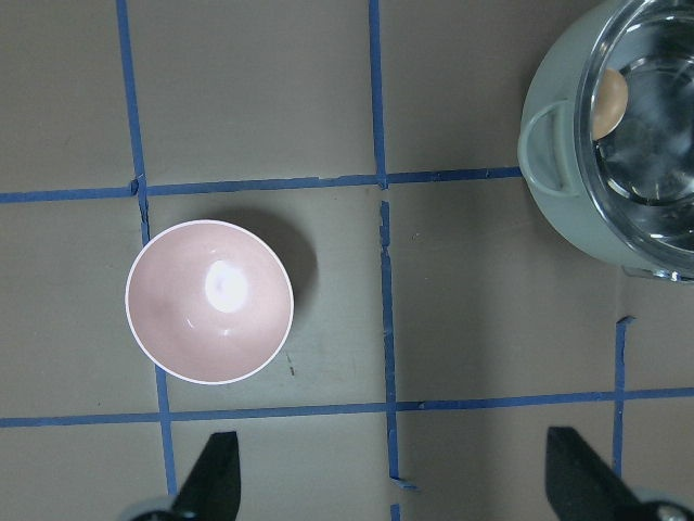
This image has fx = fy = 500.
distance left right from fingers to the bowl @ <210, 297> (centimeters)?
Answer:
15.3 cm left
Going 45 cm along the direction the fingers point: short of the bowl @ <210, 297> still? Reply YES or NO.
Answer:
NO
